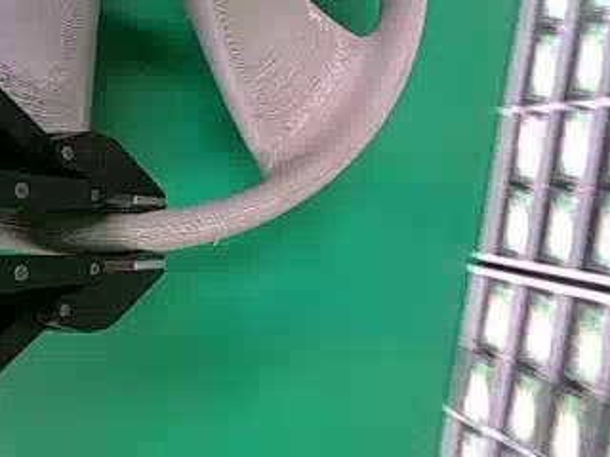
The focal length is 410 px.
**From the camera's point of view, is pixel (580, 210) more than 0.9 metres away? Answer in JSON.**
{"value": false}

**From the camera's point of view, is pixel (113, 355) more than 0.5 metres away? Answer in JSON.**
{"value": false}

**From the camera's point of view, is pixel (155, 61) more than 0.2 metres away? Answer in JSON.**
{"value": true}

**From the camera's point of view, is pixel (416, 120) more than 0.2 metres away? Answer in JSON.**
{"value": true}

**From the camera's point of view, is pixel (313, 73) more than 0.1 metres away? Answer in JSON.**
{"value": true}

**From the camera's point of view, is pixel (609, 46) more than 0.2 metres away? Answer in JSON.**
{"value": true}

